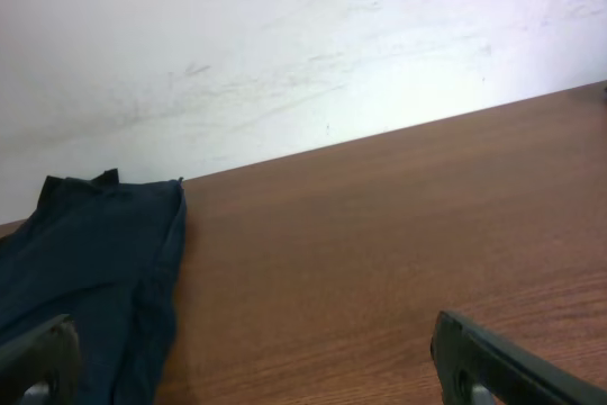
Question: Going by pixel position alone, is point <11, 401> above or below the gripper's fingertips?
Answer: Below.

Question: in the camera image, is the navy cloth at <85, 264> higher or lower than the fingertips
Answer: Higher.

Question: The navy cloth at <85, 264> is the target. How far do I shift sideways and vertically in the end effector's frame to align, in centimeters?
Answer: 17.3 cm left, 14.4 cm down.

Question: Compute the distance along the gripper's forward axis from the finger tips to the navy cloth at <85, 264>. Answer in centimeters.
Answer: 23.0 cm.

